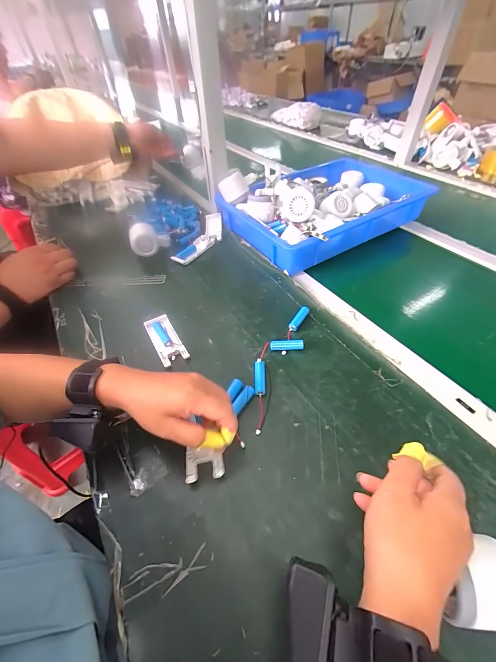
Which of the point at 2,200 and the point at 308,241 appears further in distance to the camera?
the point at 2,200

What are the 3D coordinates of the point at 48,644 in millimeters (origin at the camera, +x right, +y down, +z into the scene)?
(-147, 232, 205)

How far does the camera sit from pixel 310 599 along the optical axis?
180 mm

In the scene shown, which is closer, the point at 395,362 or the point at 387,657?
the point at 387,657

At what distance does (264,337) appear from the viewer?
1.446 feet

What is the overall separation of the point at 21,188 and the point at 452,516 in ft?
3.495

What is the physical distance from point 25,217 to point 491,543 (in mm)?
1951

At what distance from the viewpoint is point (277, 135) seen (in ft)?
4.357

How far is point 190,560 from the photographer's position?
263mm

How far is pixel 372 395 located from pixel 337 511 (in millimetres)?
151

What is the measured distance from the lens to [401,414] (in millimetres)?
350

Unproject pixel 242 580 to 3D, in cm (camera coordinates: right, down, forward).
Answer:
(-0.5, 22.7, 25.2)

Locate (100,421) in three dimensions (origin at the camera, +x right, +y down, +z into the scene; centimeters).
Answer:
(-15.4, 9.4, 28.9)

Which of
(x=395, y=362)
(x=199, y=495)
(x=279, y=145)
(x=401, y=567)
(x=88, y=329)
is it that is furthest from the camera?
(x=279, y=145)

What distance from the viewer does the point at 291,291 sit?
50.9cm

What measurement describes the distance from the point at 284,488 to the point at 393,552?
5.30 inches

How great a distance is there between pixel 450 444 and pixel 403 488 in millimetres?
168

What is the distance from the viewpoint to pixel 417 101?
2.653 feet

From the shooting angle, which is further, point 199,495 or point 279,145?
point 279,145

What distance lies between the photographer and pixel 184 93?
1.784 metres

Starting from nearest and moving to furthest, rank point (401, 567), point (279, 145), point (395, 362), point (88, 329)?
1. point (401, 567)
2. point (395, 362)
3. point (88, 329)
4. point (279, 145)

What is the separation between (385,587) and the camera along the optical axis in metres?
0.171

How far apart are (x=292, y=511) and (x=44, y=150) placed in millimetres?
959
